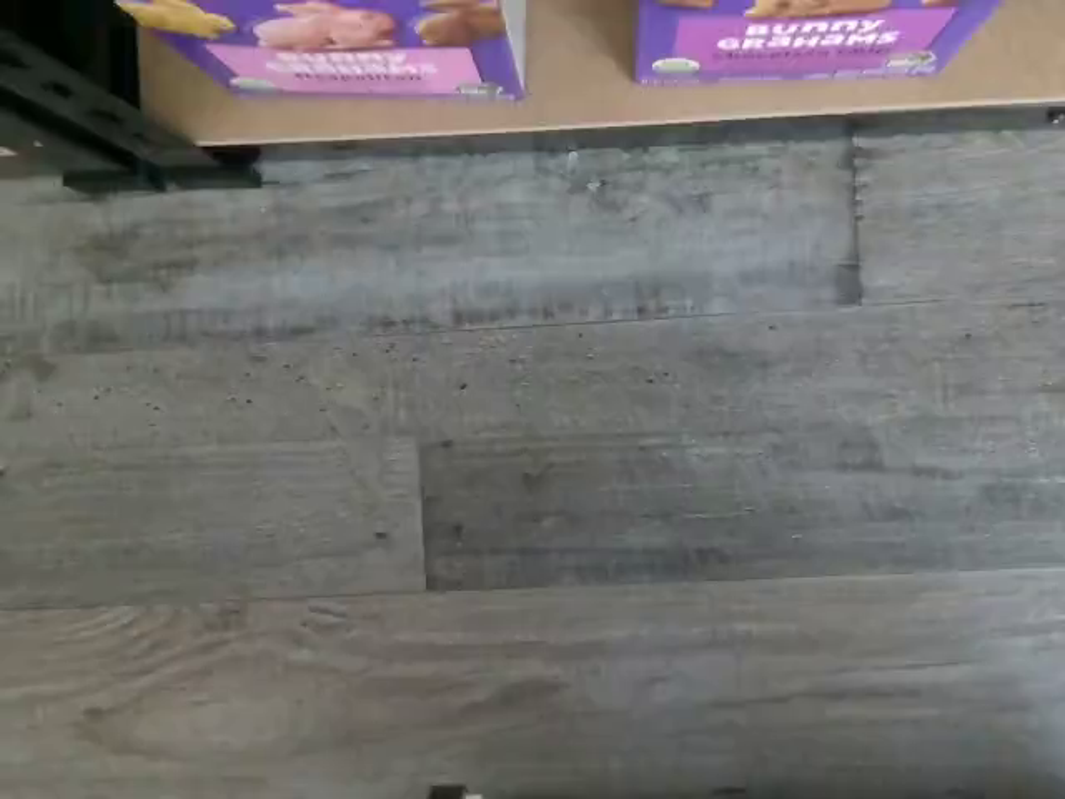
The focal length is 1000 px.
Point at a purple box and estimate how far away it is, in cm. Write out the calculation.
Location: (689, 40)
Endpoints: (638, 42), (964, 42)
Size in the image = 964 - 638 = 326 px
Real size ~ 13.5 cm
Depth = focal length * real size / size in the image = 1000 * 13.5 / 326 = 41.4 cm
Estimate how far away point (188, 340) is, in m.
0.559
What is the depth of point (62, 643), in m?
0.562
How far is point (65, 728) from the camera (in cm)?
56.1
